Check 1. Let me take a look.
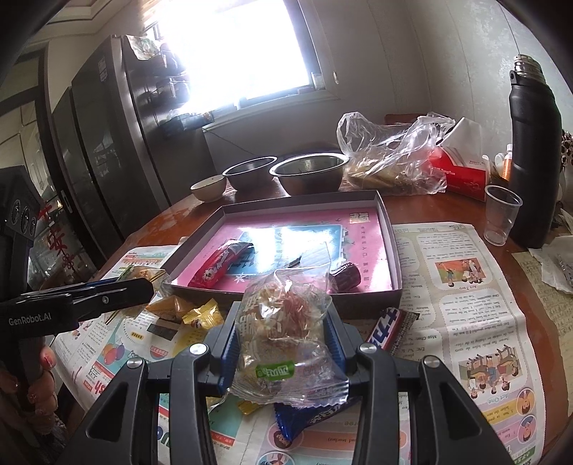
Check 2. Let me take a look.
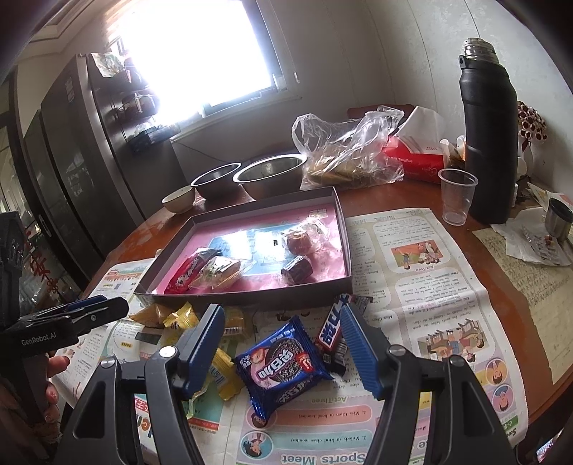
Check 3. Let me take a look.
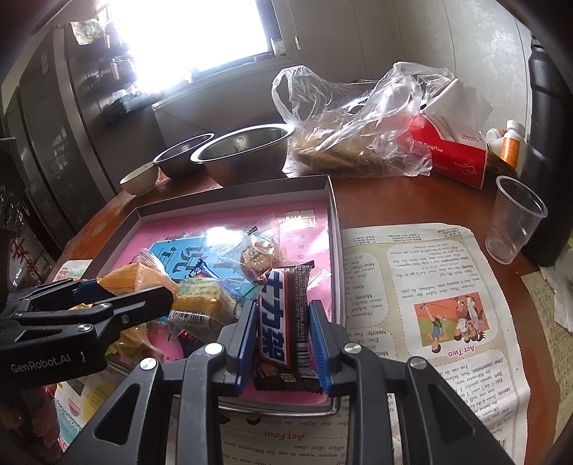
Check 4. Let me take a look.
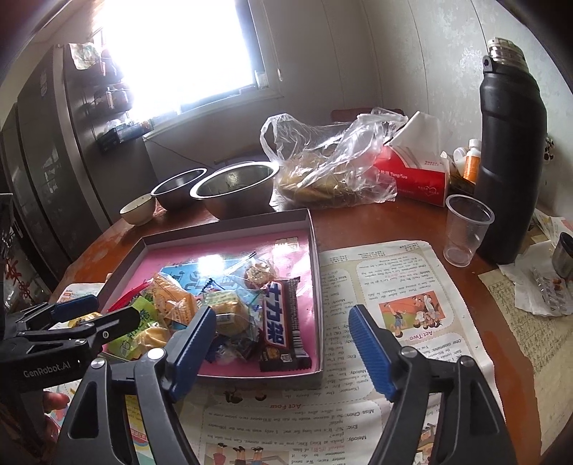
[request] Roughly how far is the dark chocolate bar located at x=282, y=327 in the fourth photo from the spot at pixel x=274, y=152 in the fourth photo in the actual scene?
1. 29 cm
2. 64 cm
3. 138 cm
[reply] 1
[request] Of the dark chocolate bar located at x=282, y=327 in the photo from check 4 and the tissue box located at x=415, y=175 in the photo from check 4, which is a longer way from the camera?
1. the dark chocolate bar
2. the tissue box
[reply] 2
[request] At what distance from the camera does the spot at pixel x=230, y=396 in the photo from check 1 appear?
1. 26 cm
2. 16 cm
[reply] 2
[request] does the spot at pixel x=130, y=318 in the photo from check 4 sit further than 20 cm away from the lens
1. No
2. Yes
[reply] 1
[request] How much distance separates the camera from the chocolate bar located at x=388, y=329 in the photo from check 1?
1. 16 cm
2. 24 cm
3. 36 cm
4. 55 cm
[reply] 1
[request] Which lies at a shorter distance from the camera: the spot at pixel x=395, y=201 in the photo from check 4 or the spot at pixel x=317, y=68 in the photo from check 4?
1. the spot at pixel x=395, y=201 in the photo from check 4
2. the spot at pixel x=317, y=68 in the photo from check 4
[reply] 1
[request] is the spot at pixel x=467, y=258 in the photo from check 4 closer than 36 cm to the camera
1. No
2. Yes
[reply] 2
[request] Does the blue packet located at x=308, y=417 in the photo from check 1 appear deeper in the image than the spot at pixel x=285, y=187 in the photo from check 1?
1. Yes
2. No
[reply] 2
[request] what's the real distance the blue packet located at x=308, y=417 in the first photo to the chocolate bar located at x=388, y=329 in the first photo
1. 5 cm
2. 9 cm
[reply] 2
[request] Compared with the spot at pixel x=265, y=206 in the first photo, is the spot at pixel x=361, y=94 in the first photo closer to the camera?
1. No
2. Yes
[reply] 1
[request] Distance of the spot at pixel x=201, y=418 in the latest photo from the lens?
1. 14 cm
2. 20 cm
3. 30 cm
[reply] 1
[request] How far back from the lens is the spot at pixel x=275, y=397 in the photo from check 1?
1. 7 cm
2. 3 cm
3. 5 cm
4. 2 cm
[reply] 1
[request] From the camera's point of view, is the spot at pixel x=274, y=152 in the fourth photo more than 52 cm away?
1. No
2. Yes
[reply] 1
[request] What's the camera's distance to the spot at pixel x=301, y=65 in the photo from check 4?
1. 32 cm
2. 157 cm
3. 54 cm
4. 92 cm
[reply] 4
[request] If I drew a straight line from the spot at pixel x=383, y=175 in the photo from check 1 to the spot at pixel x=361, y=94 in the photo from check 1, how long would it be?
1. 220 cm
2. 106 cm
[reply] 2
